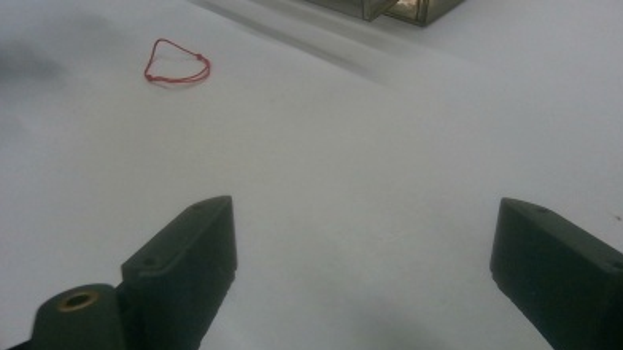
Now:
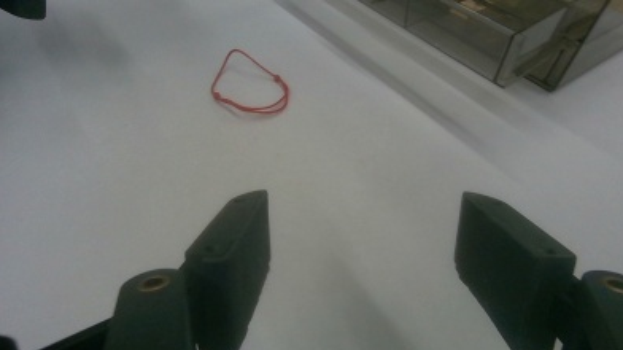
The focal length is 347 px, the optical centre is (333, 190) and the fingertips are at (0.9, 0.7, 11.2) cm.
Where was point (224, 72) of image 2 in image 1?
[153, 59]
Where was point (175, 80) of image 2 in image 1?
[111, 72]
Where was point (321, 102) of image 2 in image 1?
[238, 66]
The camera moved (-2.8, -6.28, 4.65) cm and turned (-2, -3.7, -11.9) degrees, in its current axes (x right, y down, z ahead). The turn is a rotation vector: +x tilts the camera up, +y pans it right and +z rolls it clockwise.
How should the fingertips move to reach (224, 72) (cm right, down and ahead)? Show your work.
In image 1: (153, 59)
Lens distortion: small
Corrected for the turn = (153, 59) rotated by (2, 3.7, 11.9) degrees = (209, 17)
Parallax in y = 17 - 72 = -55 px
Pixels from centre = 17 - 190 = -173 px
Depth = (focal length × move down - pixels from centre × move ahead) / parallax = (347 × (-6.28) - (-173) × 4.65) / (-55) = (-2179.16 - (-804.45)) / (-55) = -1374.71 / (-55) = 25.0 cm
Right of the camera = (x - centre x) × depth / focal length = (224 - 333) × 25.0 / 347 = -7.9 cm
Down from the camera = (y - centre y) × depth / focal length = (72 - 190) × 25.0 / 347 = -8.5 cm
From the fingertips = (right, down, depth) - fingertips = (-7.9, -8.5, 25.0) - (0.9, 0.7, 11.2) = (-8.8, -9.2, 13.8) cm
Would closing now pinch that exact spot? no
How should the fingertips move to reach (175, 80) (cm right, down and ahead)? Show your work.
In image 1: (111, 72)
Lens distortion: small
Corrected for the turn = (111, 72) rotated by (2, 3.7, 11.9) degrees = (168, 23)
Parallax in y = 23 - 80 = -57 px
Pixels from centre = 23 - 190 = -167 px
Depth = (focal length × move down - pixels from centre × move ahead) / parallax = (347 × (-6.28) - (-167) × 4.65) / (-57) = (-2179.16 - (-776.55)) / (-57) = -1402.61 / (-57) = 24.6 cm
Right of the camera = (x - centre x) × depth / focal length = (175 - 333) × 24.6 / 347 = -11.2 cm
Down from the camera = (y - centre y) × depth / focal length = (80 - 190) × 24.6 / 347 = -7.8 cm
From the fingertips = (right, down, depth) - fingertips = (-11.2, -7.8, 24.6) - (0.9, 0.7, 11.2) = (-12.1, -8.5, 13.4) cm
Would closing now pinch that exact spot? no
